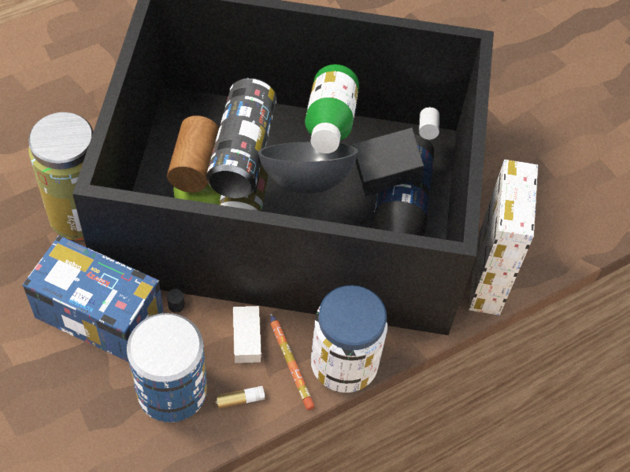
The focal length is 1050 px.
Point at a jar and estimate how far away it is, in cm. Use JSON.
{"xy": [348, 338], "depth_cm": 102.1}
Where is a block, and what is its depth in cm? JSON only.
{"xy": [246, 334], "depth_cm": 112.3}
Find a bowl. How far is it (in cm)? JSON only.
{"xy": [307, 171], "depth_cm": 105.2}
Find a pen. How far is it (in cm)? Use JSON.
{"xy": [291, 363], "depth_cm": 111.9}
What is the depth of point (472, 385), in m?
2.109
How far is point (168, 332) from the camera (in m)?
1.020
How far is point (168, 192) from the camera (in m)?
1.236
